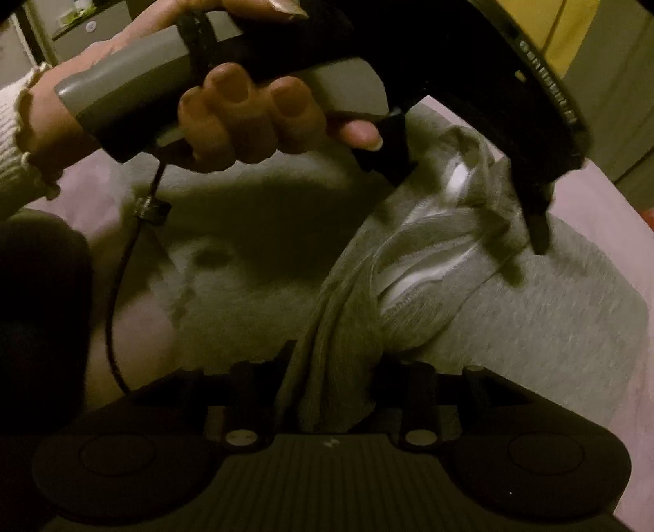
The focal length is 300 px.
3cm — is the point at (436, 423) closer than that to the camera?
no

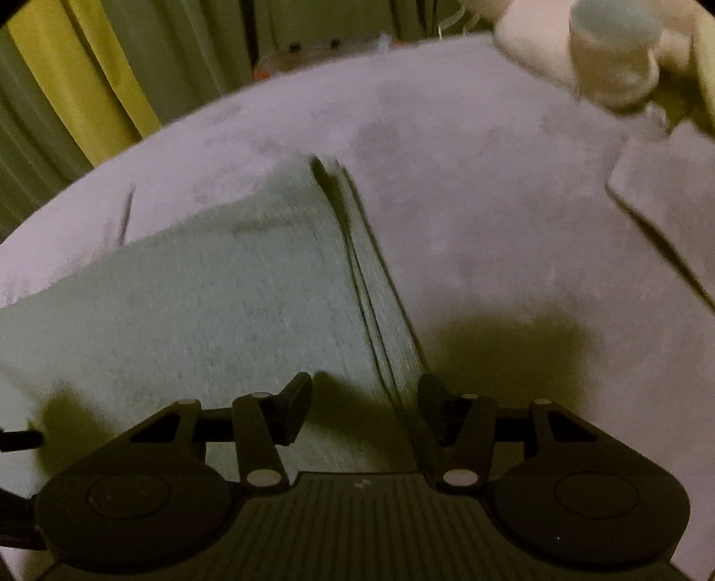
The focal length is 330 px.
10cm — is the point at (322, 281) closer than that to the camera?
no

